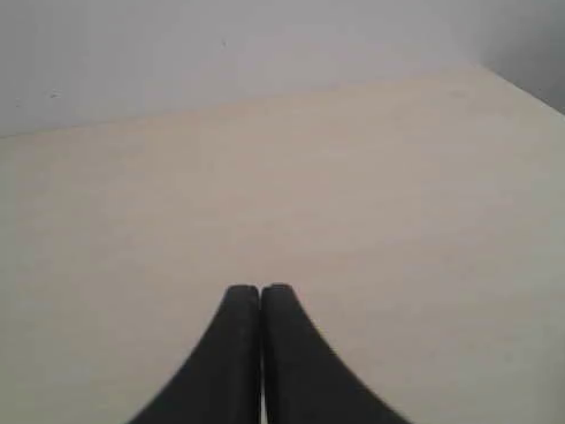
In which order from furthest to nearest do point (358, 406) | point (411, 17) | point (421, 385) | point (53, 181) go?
point (411, 17) > point (53, 181) > point (421, 385) > point (358, 406)

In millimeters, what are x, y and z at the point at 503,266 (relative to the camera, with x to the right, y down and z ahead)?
(161, 39, 432)

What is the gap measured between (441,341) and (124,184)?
0.333 meters

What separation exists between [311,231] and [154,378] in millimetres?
181

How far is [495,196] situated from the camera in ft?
1.671

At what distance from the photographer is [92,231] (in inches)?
19.42

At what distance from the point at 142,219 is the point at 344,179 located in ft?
0.634

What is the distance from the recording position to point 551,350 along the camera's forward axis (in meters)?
0.366

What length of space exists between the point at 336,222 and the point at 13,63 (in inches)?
16.78

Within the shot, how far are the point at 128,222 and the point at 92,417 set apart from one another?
7.83 inches

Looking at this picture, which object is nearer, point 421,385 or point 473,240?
point 421,385

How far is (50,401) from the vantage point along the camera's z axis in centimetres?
34.6

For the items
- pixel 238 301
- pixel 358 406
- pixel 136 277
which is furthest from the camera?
pixel 136 277

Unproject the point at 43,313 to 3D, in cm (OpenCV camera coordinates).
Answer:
(-17.2, 7.3, 40.9)

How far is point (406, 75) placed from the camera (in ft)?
2.451

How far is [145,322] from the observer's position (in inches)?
15.64

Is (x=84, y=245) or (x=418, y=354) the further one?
(x=84, y=245)

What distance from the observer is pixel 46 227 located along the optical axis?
0.502m

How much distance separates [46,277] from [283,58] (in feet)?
1.305

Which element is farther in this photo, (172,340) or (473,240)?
(473,240)

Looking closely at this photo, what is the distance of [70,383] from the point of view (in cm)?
35.7

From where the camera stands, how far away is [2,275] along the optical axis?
0.447 metres

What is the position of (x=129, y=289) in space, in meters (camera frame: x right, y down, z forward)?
(-0.115, 0.058, 0.426)
